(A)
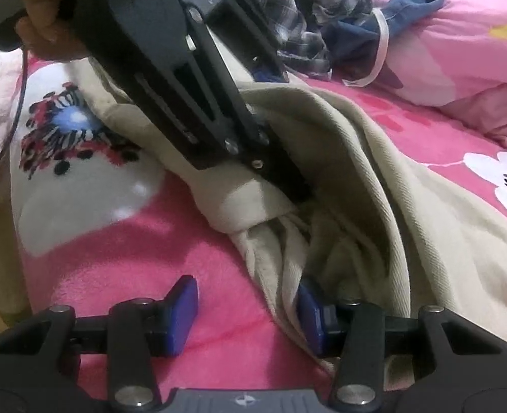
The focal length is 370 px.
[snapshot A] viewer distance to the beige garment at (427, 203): 13.0 cm.
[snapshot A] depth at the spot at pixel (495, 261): 18.2 cm.
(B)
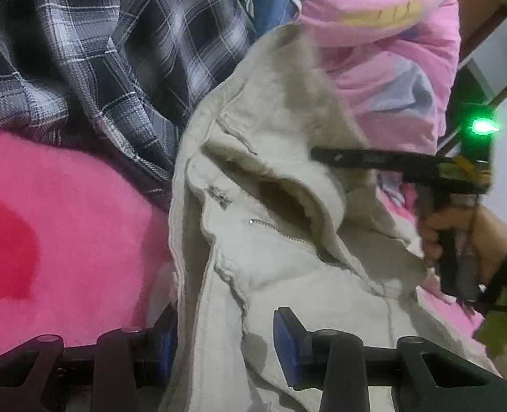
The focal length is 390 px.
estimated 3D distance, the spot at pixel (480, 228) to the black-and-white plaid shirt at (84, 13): 36.0 cm.
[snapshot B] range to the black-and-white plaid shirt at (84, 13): 17.7 cm.
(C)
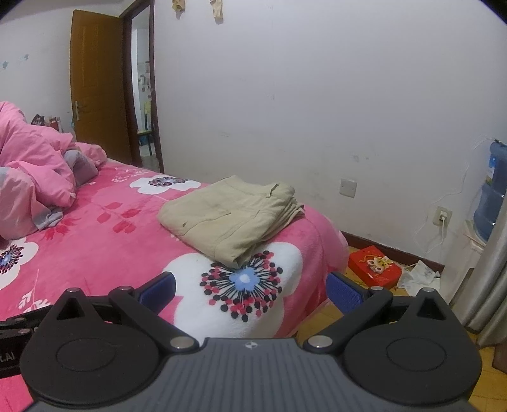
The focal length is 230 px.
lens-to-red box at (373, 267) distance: 97.5 cm.
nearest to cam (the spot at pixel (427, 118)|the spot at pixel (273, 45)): The spot at pixel (427, 118).
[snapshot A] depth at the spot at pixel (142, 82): 12.2 cm.
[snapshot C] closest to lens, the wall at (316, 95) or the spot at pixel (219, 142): The wall at (316, 95).
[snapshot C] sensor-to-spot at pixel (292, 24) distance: 92.2 cm.
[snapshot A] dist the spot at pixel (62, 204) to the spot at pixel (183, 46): 11.7 cm.
